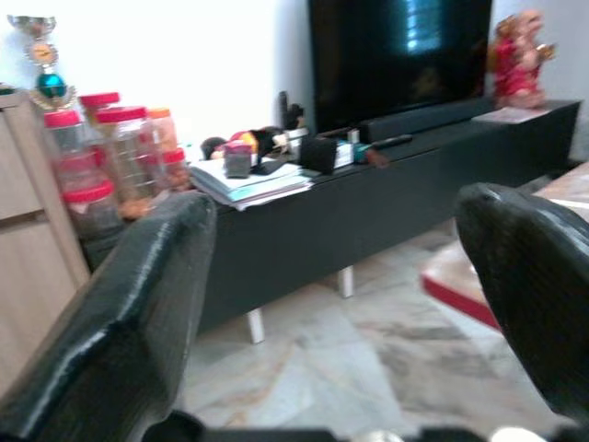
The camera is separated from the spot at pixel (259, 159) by 100.3 cm.
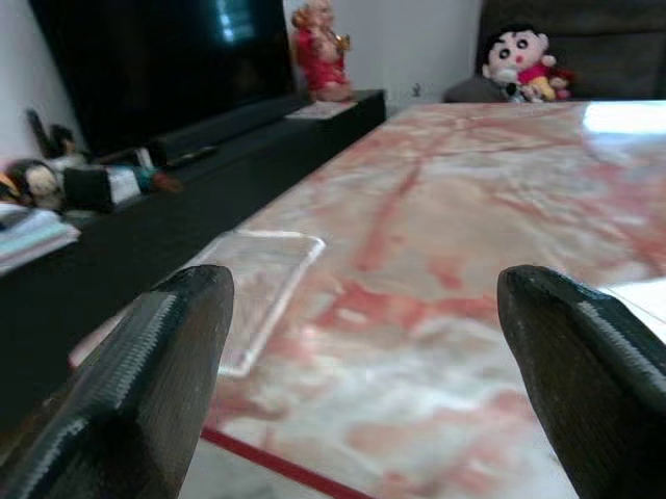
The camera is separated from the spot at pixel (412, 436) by 22.2 cm.
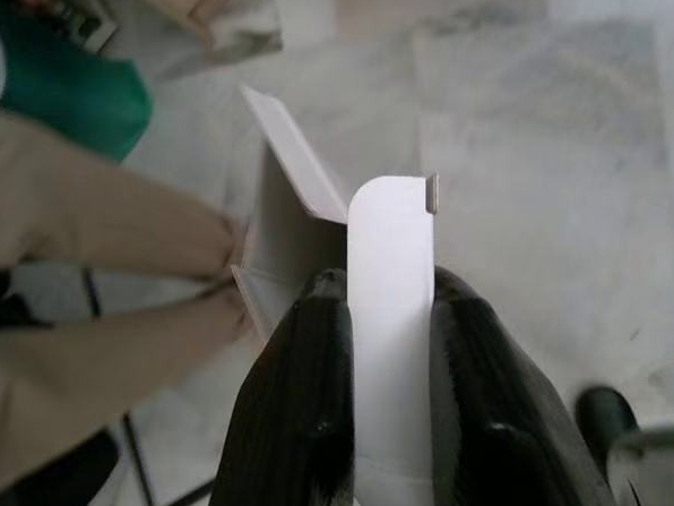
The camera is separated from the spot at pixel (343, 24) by 84.4 cm.
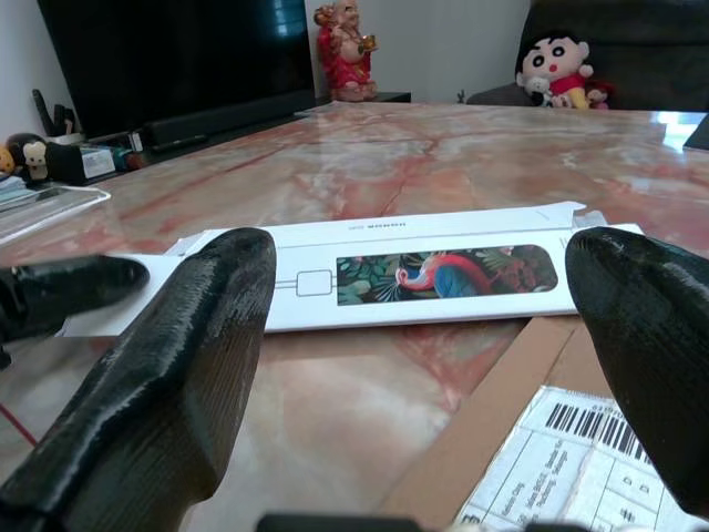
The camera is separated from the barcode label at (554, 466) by 16.6 cm.
